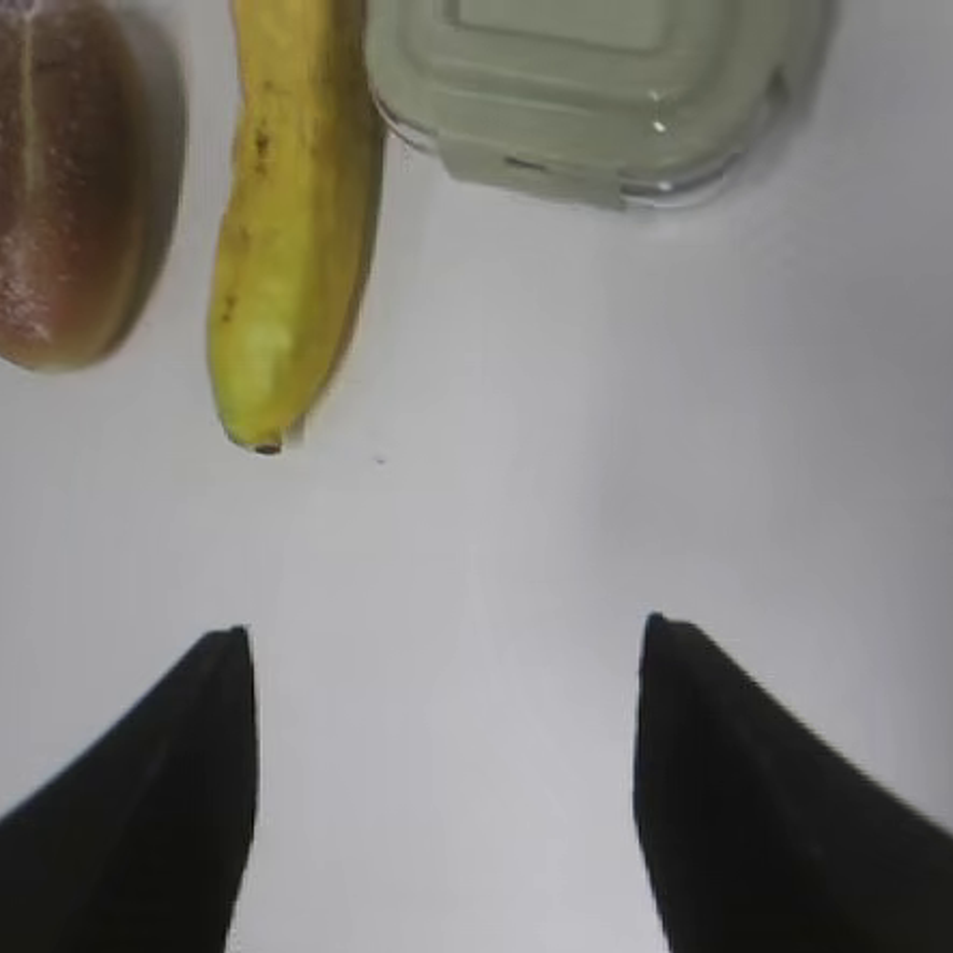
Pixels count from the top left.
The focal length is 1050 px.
Swiping on a touchscreen showing this image from the smooth sage lid straight over to the banana, would the swipe go right or left?
left
To make the smooth sage lid bump the banana by a sideways shove, should the shove go leftward or rightward, as the camera sees it?
leftward
